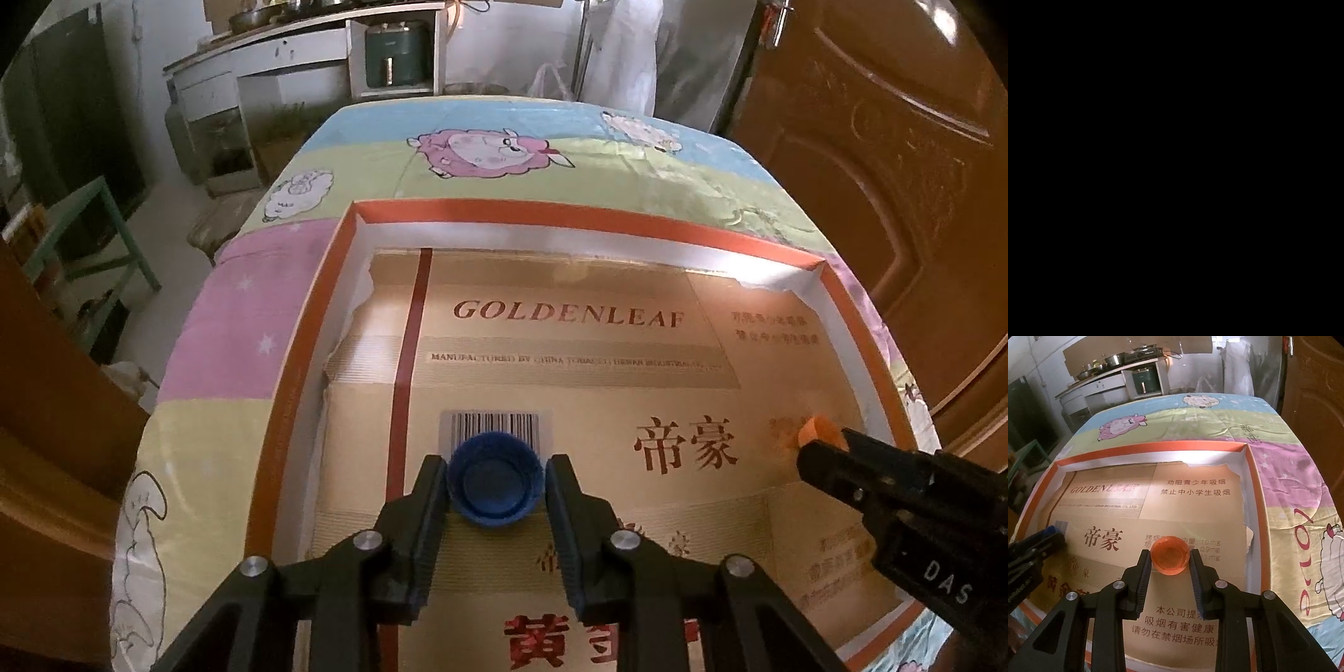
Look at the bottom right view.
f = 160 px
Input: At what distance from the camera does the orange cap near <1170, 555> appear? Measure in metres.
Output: 0.118
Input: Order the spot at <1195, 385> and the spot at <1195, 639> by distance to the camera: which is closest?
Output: spot at <1195, 639>
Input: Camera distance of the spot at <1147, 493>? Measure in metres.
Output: 0.173
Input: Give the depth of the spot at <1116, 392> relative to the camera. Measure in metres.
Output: 1.386
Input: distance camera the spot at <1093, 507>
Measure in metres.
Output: 0.172
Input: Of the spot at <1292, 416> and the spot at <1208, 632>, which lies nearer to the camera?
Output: spot at <1208, 632>
